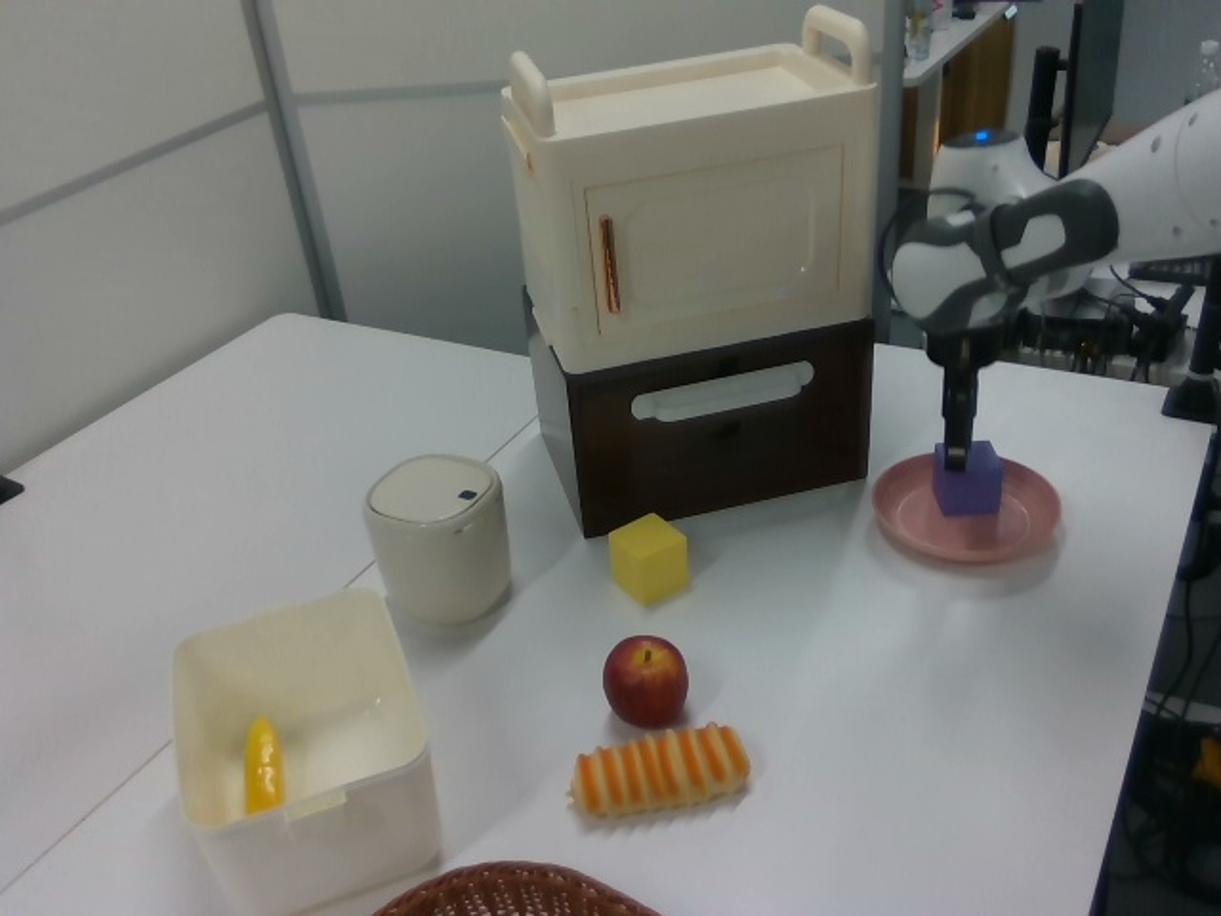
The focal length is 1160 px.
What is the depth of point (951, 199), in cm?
108.2
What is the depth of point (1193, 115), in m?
0.781
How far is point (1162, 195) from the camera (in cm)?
80.2
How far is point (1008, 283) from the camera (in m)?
0.927
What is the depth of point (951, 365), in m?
1.184
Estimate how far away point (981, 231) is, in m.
0.934
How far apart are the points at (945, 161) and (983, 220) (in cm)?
16.6
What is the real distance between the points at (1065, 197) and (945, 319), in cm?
18.0
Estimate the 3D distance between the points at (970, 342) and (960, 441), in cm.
10.3
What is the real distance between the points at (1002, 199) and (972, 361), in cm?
18.6
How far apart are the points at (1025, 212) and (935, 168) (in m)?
0.221
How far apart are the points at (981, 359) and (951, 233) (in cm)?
23.8
